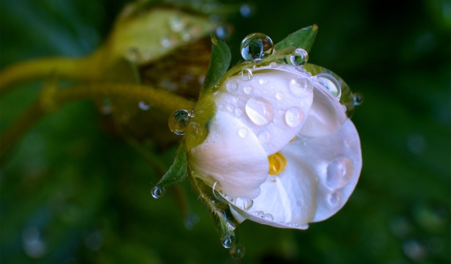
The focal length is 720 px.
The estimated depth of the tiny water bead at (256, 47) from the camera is 65 mm.
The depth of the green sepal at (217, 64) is 65 mm.
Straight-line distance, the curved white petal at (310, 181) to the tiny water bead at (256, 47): 13 mm.
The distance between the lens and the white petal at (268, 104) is 63 mm.
